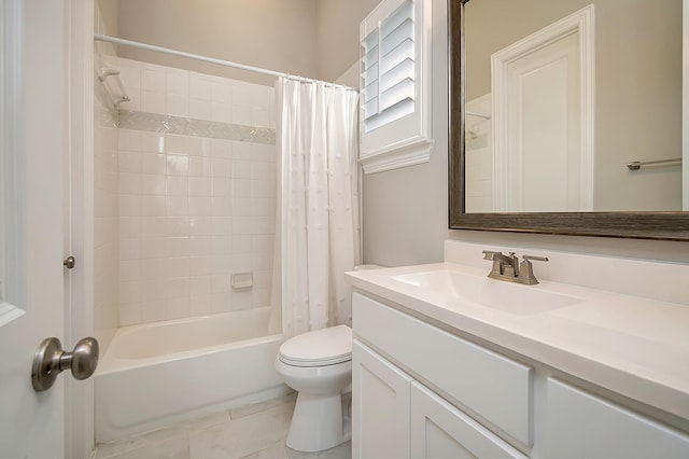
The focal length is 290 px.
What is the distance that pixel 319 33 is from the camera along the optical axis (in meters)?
2.58

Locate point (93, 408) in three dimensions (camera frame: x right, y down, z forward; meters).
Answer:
(-1.17, 0.83, 1.35)

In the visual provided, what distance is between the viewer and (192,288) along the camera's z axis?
2.18 m

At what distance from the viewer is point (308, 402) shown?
1.39 m

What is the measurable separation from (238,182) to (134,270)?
37.4 inches

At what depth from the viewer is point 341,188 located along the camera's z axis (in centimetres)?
183

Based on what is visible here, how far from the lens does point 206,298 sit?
2.22 m

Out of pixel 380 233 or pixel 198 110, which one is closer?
pixel 380 233

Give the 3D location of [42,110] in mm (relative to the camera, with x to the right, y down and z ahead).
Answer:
(-450, -177, 433)

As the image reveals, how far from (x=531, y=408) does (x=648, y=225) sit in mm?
571

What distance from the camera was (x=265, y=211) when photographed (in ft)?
7.91

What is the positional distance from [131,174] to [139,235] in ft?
1.39

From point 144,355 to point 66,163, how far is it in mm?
1351

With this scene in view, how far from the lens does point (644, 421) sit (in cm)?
38

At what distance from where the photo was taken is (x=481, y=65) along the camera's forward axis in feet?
3.79

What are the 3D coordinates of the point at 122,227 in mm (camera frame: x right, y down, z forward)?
(-1502, -11, 1961)

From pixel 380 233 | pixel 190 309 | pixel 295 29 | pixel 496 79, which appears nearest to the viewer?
pixel 496 79

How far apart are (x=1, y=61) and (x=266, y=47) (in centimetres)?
250

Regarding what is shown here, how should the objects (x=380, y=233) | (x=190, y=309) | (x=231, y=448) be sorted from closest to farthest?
(x=231, y=448) < (x=380, y=233) < (x=190, y=309)

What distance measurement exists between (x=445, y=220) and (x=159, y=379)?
5.35 feet

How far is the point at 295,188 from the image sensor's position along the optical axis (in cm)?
173

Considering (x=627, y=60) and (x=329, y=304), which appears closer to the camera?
(x=627, y=60)

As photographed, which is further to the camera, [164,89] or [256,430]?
[164,89]
